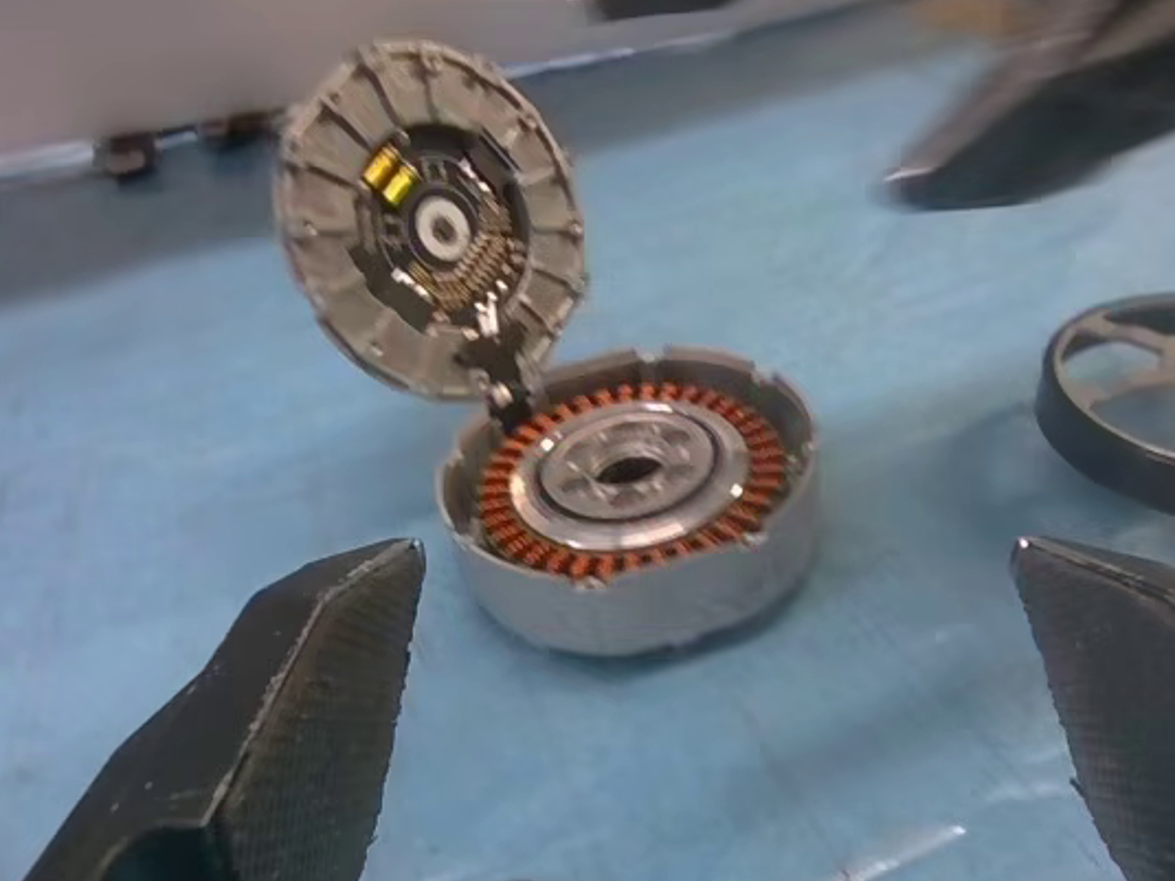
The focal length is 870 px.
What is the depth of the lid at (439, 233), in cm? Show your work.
Physical size: about 9.0 cm
Edge pixels: (347, 60), (515, 376)
Apparent size = sqrt((515 - 347)^2 + (376 - 60)^2) = 358 px
Distance from the camera = focal length * physical size / apparent size = 870 * 9.0 / 358 = 21.9 cm
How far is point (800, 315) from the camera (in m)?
0.319
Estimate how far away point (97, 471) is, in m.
0.301
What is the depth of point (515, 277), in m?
0.248
